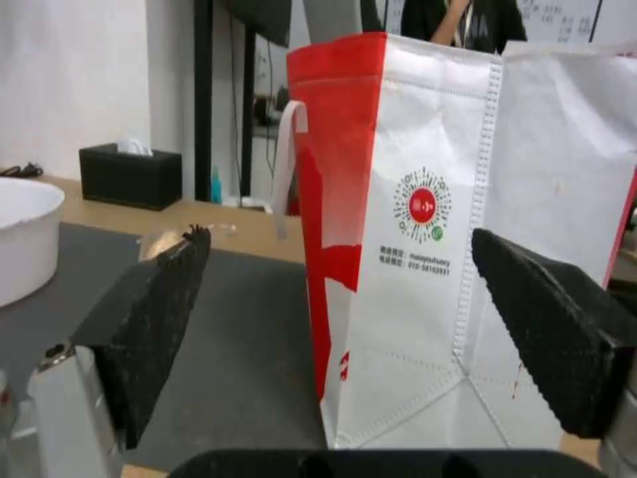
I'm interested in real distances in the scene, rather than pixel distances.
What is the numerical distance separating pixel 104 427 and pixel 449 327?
0.838 ft

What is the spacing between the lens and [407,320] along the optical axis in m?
0.271

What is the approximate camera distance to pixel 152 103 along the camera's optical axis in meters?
0.883

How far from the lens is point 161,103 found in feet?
3.031

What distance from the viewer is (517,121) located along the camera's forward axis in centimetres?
24.7

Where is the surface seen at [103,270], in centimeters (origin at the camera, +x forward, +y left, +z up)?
(54.4, 36.6, -4.4)

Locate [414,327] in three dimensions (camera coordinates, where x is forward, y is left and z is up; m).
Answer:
(0.271, -0.080, -0.058)

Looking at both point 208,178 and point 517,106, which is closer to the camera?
point 517,106

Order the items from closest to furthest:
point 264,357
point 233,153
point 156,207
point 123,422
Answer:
point 123,422, point 264,357, point 156,207, point 233,153

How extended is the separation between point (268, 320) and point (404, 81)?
12.80 inches

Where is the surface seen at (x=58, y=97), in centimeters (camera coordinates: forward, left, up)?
(87.5, 71.2, 28.5)

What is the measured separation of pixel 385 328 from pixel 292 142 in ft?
0.534

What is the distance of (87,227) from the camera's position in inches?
26.40

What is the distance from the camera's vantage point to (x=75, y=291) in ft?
1.602

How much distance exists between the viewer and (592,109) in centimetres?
23.3

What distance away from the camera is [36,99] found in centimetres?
88.0

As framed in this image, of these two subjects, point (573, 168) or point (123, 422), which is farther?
point (573, 168)

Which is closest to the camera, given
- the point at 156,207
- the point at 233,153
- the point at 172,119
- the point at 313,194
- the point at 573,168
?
the point at 573,168

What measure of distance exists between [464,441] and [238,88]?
4.424ft

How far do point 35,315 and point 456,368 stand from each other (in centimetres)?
52.8

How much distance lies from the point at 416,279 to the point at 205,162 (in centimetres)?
91.5

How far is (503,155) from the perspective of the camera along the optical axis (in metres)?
0.252

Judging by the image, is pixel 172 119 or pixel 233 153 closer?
pixel 172 119
